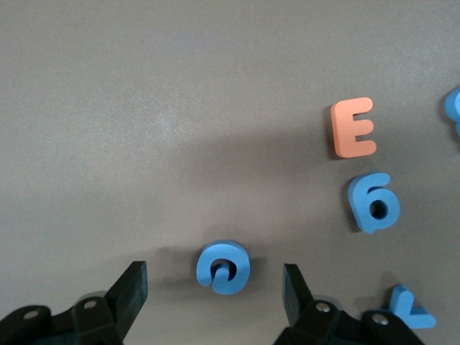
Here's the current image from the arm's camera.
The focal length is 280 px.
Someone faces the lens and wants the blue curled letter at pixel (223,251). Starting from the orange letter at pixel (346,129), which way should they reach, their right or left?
Right.

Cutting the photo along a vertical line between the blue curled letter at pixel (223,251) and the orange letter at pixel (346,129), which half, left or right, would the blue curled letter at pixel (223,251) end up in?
Left.

